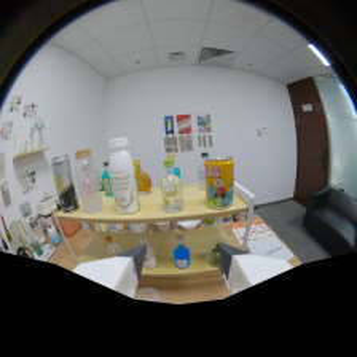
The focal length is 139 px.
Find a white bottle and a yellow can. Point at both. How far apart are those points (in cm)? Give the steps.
White bottle: at (121, 176), depth ≈ 24.2 cm
Yellow can: at (218, 182), depth ≈ 23.7 cm
Gap across the image ≈ 17.5 cm
Depth gap = 24.2 − 23.7 = 0.5 cm
Straight-line distance = √(gap across the image² + depth gap²) = √(17.5² + 0.5²) = 17.5 cm
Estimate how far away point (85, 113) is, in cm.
131.1
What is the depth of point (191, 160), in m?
2.074
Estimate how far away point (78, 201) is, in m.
0.343
